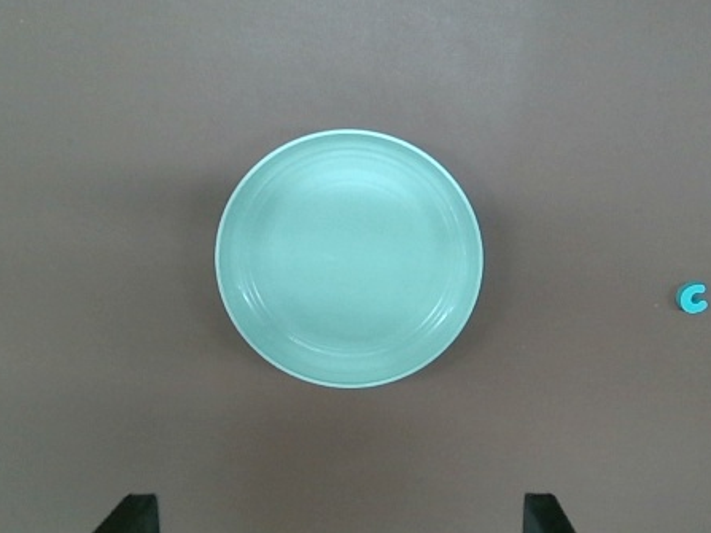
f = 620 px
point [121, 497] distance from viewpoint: 0.53 metres
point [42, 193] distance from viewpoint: 0.47 metres
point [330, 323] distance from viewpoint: 0.49 metres
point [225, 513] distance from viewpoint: 0.54 metres
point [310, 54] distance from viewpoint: 0.44 metres
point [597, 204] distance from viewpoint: 0.47 metres
